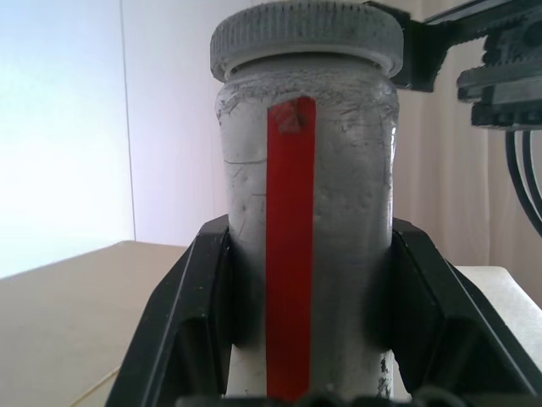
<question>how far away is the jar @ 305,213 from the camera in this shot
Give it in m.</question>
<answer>0.066 meters.</answer>
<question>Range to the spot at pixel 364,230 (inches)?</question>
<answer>2.7 inches.</answer>
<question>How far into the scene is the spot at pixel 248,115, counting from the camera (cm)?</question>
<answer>6.7 centimeters.</answer>
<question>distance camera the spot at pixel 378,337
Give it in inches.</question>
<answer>2.9 inches.</answer>
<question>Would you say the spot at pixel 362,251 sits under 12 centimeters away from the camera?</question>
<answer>Yep.</answer>
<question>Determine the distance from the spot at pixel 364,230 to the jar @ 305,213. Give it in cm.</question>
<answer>1.3 centimeters.</answer>
